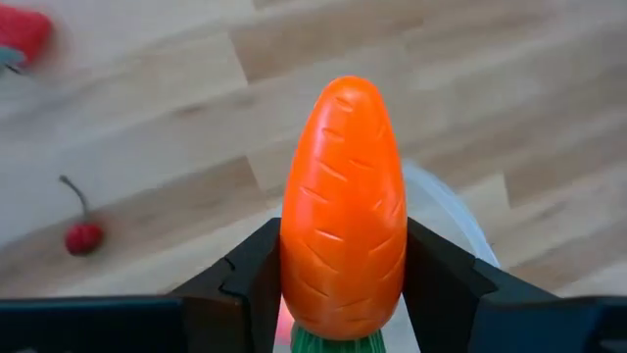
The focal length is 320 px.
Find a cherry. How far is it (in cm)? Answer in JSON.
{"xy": [83, 235], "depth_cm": 20.4}
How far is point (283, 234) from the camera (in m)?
0.09
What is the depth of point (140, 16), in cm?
19.6
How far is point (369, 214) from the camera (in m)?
0.08
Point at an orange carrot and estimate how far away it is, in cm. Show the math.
Pixel: (343, 246)
Opposite edges: (282, 214), (406, 214)
Size in the image = 406 - 282 = 124 px
Actual size ≈ 3.3 cm
Distance from the camera = focal length * actual size / size in the image = 320 * 3.3 / 124 = 8.5 cm
